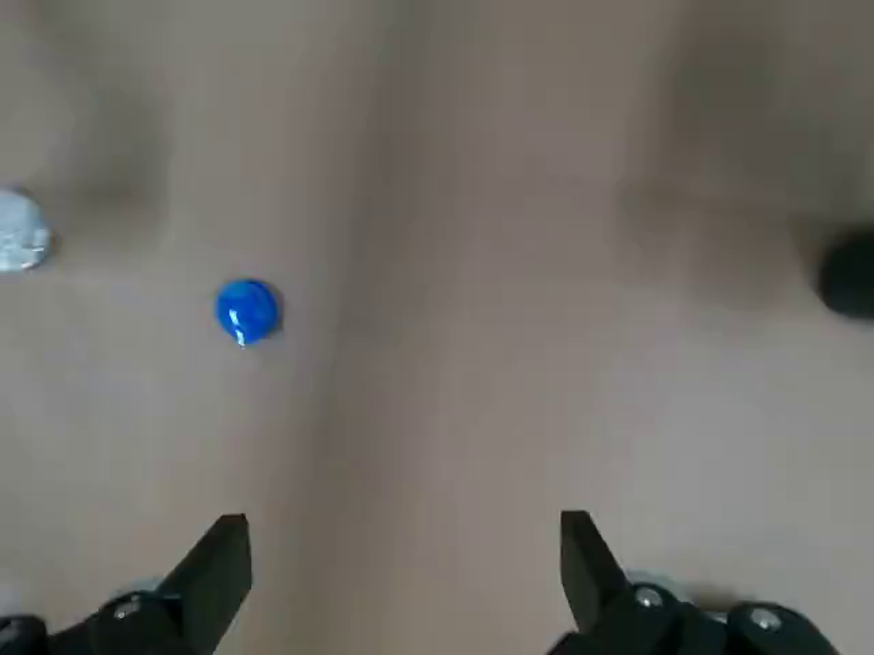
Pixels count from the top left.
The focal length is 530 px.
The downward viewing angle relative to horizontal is 82 degrees.
